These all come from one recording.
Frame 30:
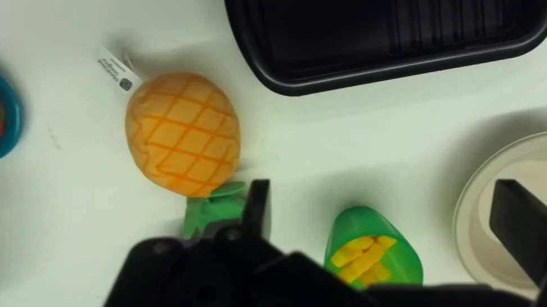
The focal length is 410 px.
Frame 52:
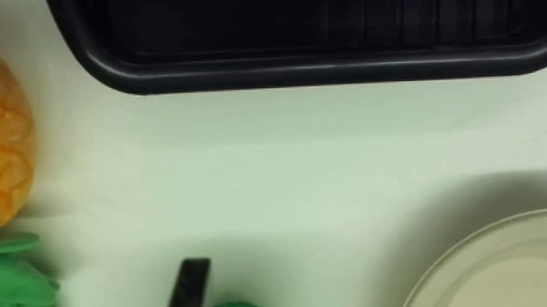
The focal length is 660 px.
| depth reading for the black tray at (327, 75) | 307mm |
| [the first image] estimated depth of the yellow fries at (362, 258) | 312mm |
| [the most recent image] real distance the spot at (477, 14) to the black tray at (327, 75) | 82mm |
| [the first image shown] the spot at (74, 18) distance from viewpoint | 349mm |
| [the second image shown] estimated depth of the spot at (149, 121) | 332mm |
